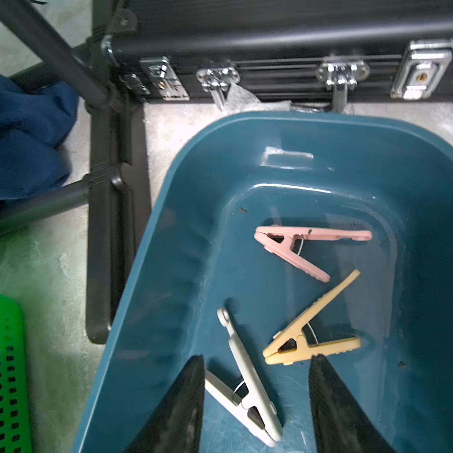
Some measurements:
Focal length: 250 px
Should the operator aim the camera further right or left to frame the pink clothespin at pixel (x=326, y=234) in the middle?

right

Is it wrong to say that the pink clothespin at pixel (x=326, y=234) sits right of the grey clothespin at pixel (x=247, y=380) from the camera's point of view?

no

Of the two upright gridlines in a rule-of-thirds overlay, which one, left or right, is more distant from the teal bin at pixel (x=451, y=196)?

left

